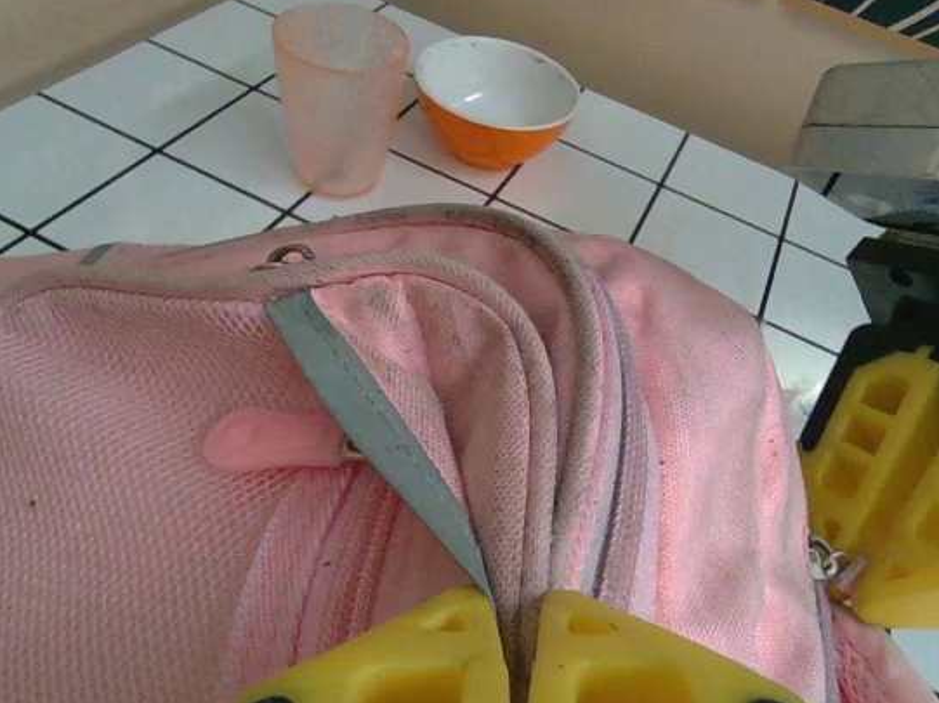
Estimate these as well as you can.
Input: To reach the pink fabric at <136, 573>, which is stationary, would the cup move closer to the camera or farther from the camera?
Output: Closer.
Input: Is the cup wider than what fits between fingers that open to 13 centimetres? Answer yes or no.
Output: No.
Input: Tell me whether the cup needs to go down or up in the image to reach the pink fabric at <136, 573>.
Output: Down.
